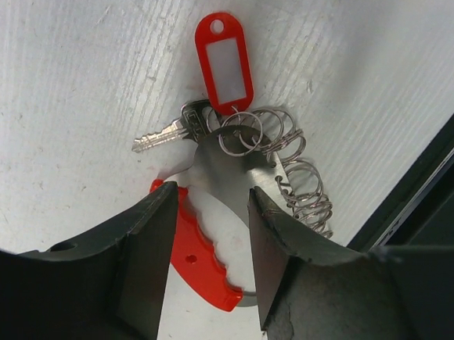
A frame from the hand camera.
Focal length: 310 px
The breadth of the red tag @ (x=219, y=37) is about 0.02 meters.
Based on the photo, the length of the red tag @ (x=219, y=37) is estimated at 0.05 meters.
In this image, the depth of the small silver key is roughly 0.16 meters.
